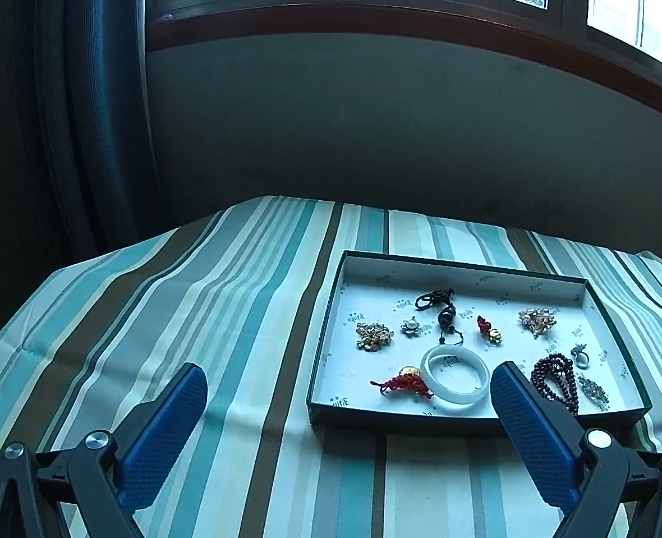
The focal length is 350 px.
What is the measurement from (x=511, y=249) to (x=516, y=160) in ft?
1.105

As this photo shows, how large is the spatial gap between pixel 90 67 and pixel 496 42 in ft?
2.831

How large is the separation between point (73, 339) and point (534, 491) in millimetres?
485

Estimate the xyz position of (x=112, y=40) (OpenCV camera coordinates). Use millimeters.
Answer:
(-483, -492, 510)

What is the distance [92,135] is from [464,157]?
0.840m

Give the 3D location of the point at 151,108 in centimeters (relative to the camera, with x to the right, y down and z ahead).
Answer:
(-49.3, -43.2, 77.0)

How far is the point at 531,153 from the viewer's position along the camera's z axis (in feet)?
2.283

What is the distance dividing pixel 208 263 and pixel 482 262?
38.9 cm

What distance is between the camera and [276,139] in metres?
0.785

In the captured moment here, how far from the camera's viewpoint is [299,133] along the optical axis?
2.530 feet

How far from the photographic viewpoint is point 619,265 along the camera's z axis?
0.494m

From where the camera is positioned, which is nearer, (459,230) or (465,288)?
(465,288)

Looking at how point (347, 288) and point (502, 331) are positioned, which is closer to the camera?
point (502, 331)

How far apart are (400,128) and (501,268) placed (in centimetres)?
46.9

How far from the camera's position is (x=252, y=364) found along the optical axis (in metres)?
0.311

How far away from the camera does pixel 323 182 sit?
2.729ft

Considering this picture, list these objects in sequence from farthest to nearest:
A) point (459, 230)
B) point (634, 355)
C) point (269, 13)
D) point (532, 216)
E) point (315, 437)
point (532, 216)
point (269, 13)
point (459, 230)
point (634, 355)
point (315, 437)

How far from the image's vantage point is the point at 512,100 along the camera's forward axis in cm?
63.7

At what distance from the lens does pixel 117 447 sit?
0.065 meters

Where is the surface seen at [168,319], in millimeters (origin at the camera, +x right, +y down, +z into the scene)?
(-183, 56, 353)

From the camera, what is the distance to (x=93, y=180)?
2.019ft

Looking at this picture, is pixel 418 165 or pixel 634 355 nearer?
pixel 634 355

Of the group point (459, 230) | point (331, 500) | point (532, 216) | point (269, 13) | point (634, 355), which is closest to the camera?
point (331, 500)
